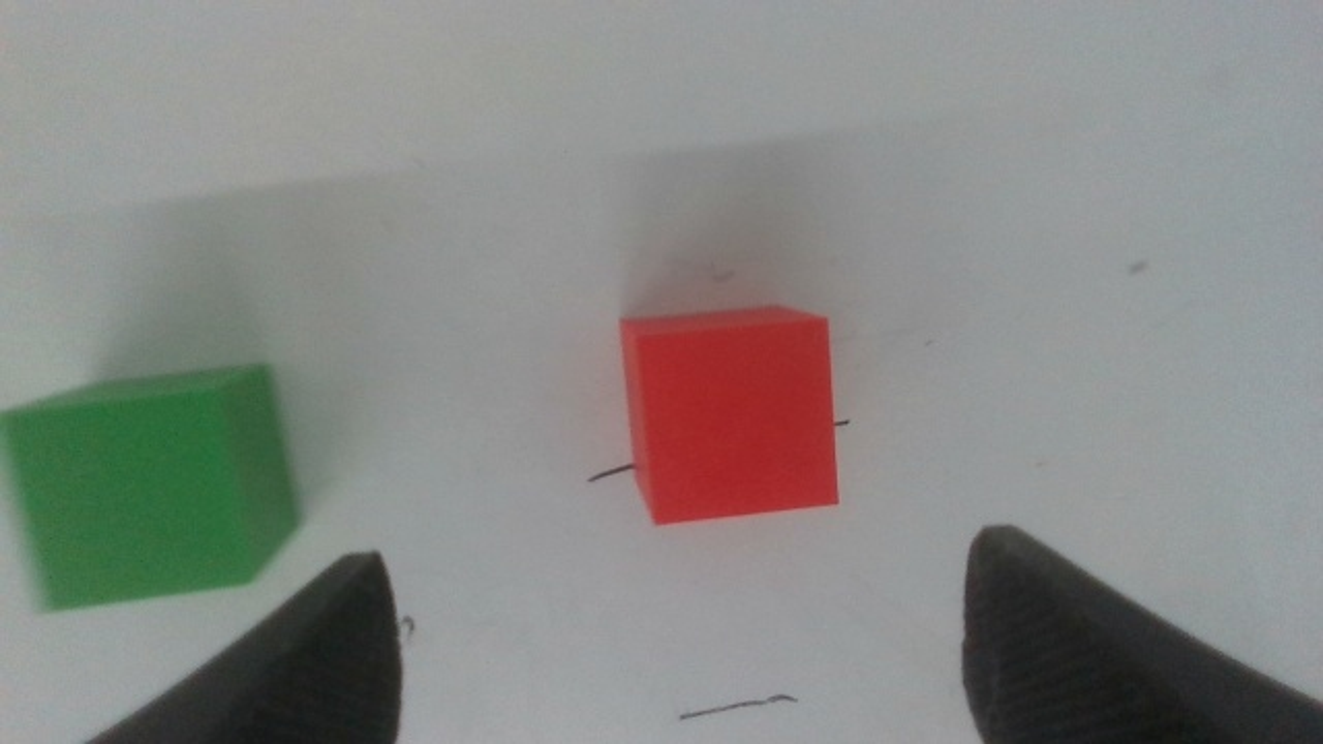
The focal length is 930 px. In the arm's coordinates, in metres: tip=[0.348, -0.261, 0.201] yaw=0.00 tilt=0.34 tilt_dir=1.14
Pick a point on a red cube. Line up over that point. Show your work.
Red cube: pixel (728, 414)
Where the gripper would land: (604, 436)
Error right in the picture ≈ 0.023 m
Error up in the picture ≈ 0.013 m
Picture right, in the arm's axes = (cos(yaw), sin(yaw)) = (cos(0.00), sin(0.00)) = (1.000, 0.000)
Picture up, in the arm's axes = (-sin(yaw), cos(yaw)) = (0.000, 1.000)
Move = error right * picture right + error up * picture up = 0.023 * (1.000, 0.000) + 0.013 * (0.000, 1.000) = (0.023, 0.013) m
Goal = tip + move = (0.348, -0.261) + (0.023, 0.013) = (0.371, -0.248) m
Length of the move = sqrt(0.023^2 + 0.013^2) = 0.026 m
Already lined up (within 0.02 m)? 0.026 >= 0.02, so no
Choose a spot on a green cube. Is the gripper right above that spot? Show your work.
Green cube: pixel (143, 482)
Where the gripper would land: (604, 436)
Error right in the picture ≈ -0.109 m
Error up in the picture ≈ 0.002 m
Picture right, in the arm's axes = (cos(yaw), sin(yaw)) = (cos(0.00), sin(0.00)) = (1.000, 0.000)
Picture up, in the arm's axes = (-sin(yaw), cos(yaw)) = (0.000, 1.000)
Move = error right * picture right + error up * picture up = -0.109 * (1.000, 0.000) + 0.002 * (0.000, 1.000) = (-0.109, 0.002) m
Goal = tip + move = (0.348, -0.261) + (-0.109, 0.002) = (0.239, -0.259) m
Length of the move = sqrt((-0.109)^2 + 0.002^2) = 0.109 m
Lined up (within 0.02 m)? 0.109 >= 0.02, so no
